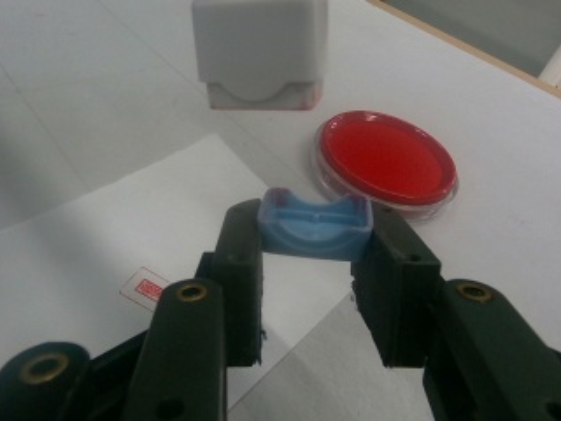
* **the surface at (181, 256) z-depth:** 0.15 m
* **camera depth of the surface at (186, 127):** 0.21 m
* **estimated depth of the surface at (318, 223):** 0.09 m
* **the surface at (260, 221) distance from viewpoint:** 0.09 m
* **deeper object, the surface at (235, 123) vs the surface at (118, 371):** the surface at (235, 123)
